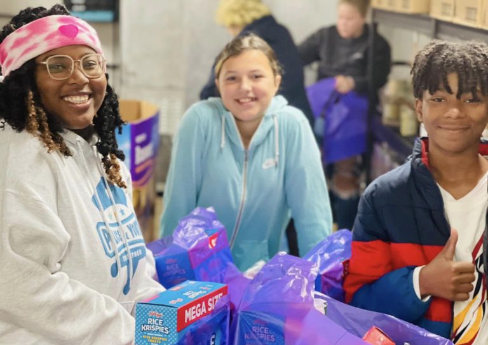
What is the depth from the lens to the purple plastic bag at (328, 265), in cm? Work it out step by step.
Edge pixels: (343, 229), (333, 298)
Real span across the line of sight: about 22.8 cm
Apparent span = sqrt((343 - 333)^2 + (298 - 229)^2) = 70 px
Focal length: about 740 px
Depth = focal length * real span / apparent span = 740 * 22.8 / 70 = 241.0 cm
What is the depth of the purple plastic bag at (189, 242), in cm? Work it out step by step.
Edge pixels: (148, 247), (229, 248)
Real span across the line of sight: about 26.8 cm
Apparent span = sqrt((229 - 148)^2 + (248 - 247)^2) = 81 px
Depth = focal length * real span / apparent span = 740 * 26.8 / 81 = 244.8 cm
